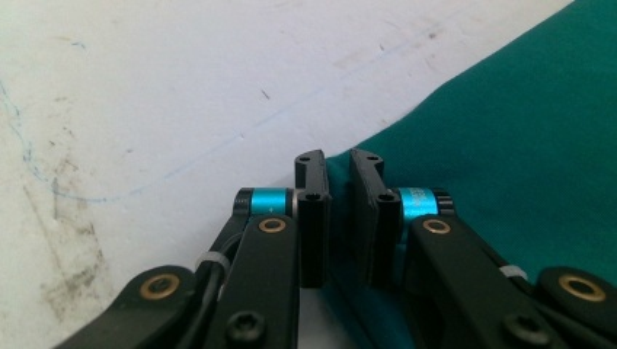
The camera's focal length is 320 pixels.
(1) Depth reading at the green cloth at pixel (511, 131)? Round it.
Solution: 0.12 metres
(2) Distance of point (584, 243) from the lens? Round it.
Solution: 0.10 metres
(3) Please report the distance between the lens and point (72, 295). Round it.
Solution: 0.10 metres
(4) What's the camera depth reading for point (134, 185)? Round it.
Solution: 0.12 metres
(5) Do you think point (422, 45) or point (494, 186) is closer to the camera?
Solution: Point (494, 186)
